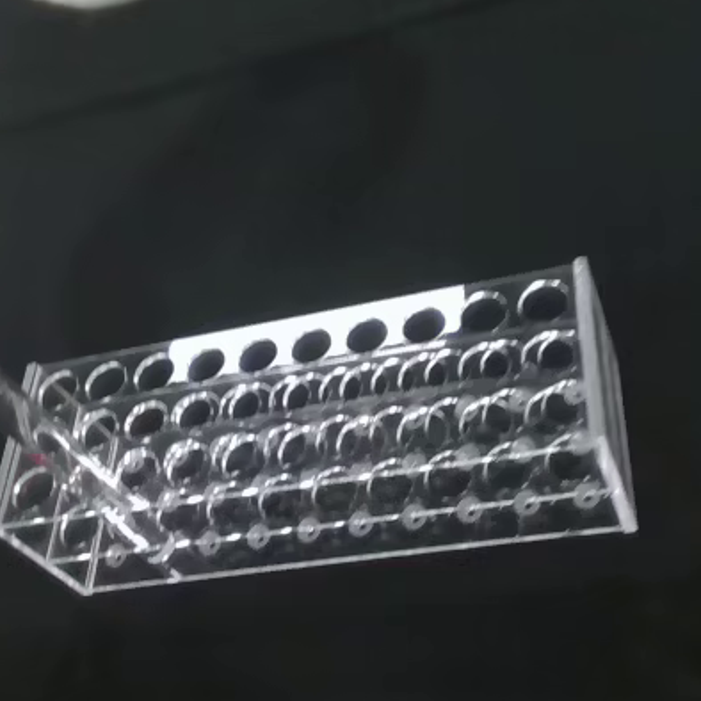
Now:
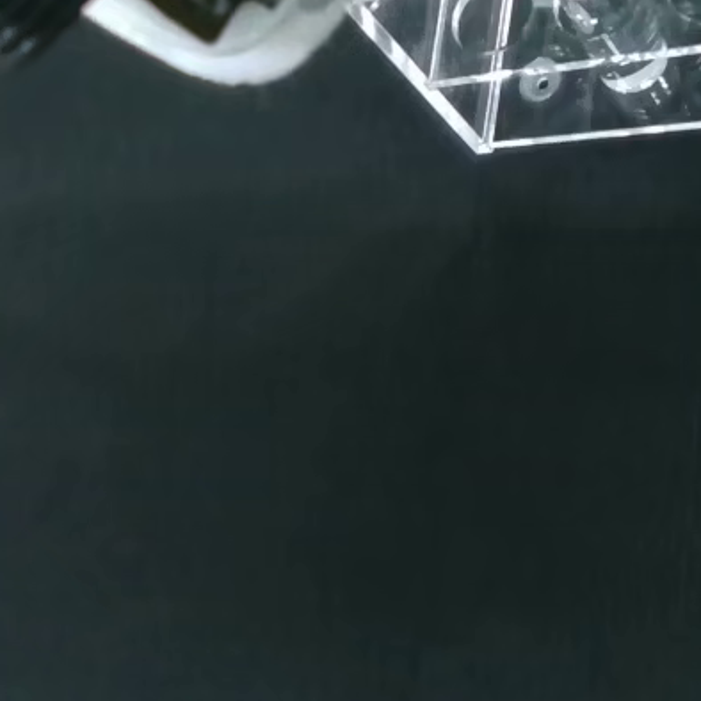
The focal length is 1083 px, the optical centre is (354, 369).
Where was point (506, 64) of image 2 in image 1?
[99, 551]
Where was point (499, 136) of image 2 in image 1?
[95, 585]
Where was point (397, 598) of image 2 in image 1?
out of view
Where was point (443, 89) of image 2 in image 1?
[60, 565]
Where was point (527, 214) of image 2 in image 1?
[106, 630]
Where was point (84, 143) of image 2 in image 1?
out of view
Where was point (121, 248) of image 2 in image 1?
out of view
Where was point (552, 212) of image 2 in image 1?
[118, 628]
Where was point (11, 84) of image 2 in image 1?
out of view
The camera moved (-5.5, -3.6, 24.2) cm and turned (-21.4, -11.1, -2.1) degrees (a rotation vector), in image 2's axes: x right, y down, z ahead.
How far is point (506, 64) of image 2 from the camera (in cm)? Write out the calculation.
Match in image 1: (99, 551)
Lens distortion: small
Without the rotation = (99, 551) rotated by (21.4, 11.1, 2.1) degrees = (315, 135)
Shift in x = 315 - 506 = -191 px
Pixels from centre = 315 - 354 = -39 px
Depth = (focal length * move right - pixels from centre * move ahead) / shift = (1083 * (-5.5) - (-39) * 24.2) / (-191) = (-5956.5 - (-943.8)) / (-191) = -5012.7 / (-191) = 26.2 cm
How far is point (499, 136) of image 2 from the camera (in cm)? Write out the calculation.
Match in image 1: (95, 585)
Lens distortion: small
Without the rotation = (95, 585) rotated by (21.4, 11.1, 2.1) degrees = (312, 169)
Shift in x = 312 - 499 = -187 px
Pixels from centre = 312 - 354 = -42 px
Depth = (focal length * move right - pixels from centre * move ahead) / shift = (1083 * (-5.5) - (-42) * 24.2) / (-187) = (-5956.5 - (-1016.4)) / (-187) = -4940.1 / (-187) = 26.4 cm
